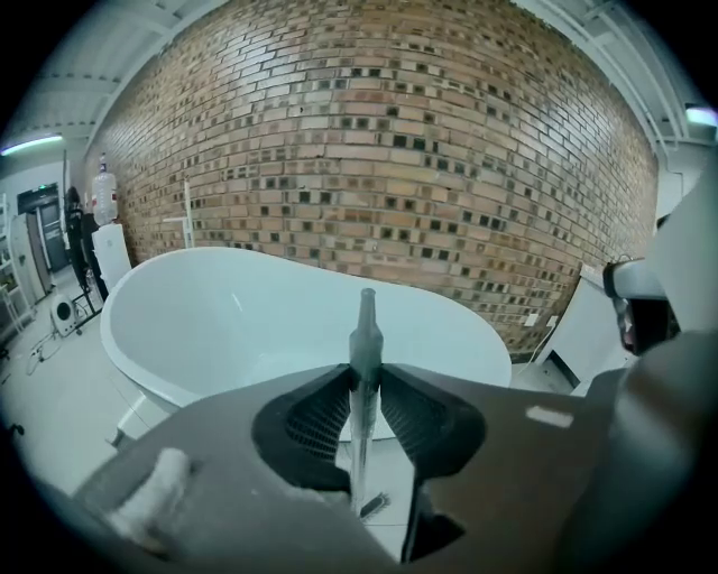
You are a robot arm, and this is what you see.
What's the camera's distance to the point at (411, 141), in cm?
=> approximately 51.6 cm
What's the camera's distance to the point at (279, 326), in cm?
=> approximately 70.9 cm
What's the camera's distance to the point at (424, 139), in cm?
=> approximately 50.7 cm
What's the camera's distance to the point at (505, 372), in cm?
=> approximately 34.7 cm
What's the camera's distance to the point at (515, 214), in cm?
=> approximately 57.6 cm
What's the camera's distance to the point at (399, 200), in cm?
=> approximately 61.6 cm
